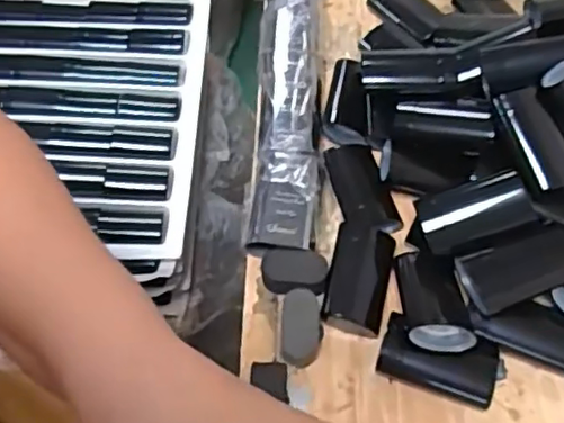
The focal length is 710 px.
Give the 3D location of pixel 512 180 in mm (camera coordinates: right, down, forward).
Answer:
(126, -18, 406)

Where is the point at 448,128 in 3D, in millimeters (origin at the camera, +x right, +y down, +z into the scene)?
(99, -50, 435)

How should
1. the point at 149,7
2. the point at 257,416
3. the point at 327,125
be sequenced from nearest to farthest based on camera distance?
the point at 257,416
the point at 327,125
the point at 149,7

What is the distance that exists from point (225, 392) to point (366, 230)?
212 millimetres

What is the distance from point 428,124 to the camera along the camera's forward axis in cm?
43.8

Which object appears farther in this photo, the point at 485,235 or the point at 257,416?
the point at 485,235

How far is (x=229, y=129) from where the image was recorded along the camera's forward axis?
833 millimetres

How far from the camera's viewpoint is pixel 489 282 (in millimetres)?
396

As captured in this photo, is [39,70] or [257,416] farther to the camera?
[39,70]

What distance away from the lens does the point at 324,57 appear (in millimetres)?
502

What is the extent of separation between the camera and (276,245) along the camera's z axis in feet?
1.350

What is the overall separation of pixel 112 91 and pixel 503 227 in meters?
0.451

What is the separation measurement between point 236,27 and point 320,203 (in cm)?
95.9

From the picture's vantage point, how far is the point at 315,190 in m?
0.433

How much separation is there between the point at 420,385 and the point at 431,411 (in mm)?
13

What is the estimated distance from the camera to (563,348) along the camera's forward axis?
0.398m

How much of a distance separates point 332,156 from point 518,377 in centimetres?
15.9

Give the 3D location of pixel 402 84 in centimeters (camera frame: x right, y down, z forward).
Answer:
(7.4, -7.9, 44.5)

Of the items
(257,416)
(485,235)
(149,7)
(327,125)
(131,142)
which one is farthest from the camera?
(149,7)

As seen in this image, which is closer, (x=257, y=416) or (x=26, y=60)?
(x=257, y=416)

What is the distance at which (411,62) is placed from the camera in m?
0.450

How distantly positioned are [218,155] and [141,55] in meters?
0.143

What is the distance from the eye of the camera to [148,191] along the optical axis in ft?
2.191
